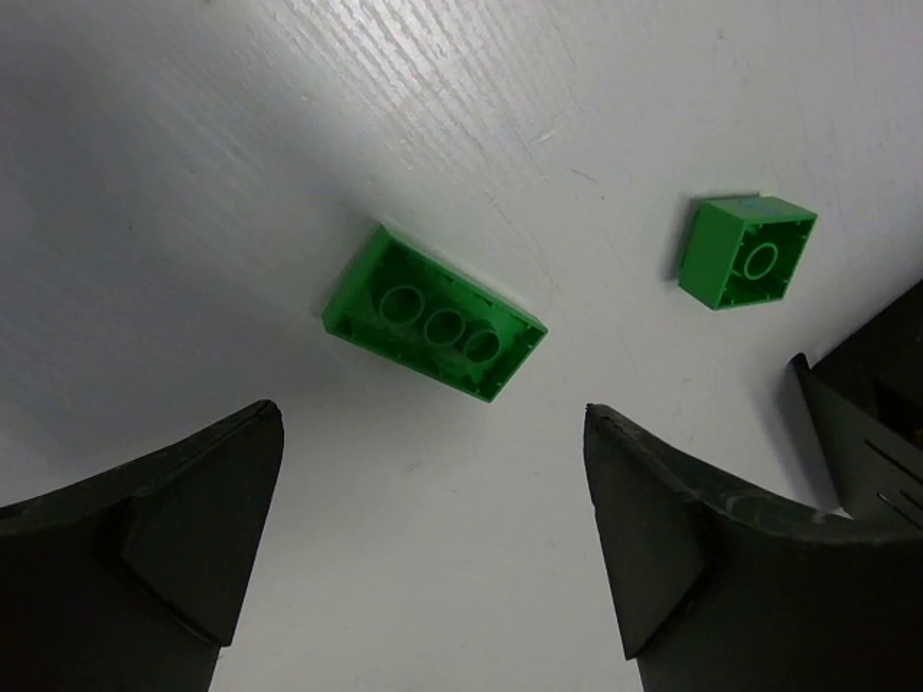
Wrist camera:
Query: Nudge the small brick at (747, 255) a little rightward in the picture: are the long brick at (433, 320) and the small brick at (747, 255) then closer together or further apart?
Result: further apart
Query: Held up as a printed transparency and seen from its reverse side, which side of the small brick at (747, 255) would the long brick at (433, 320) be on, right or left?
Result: right
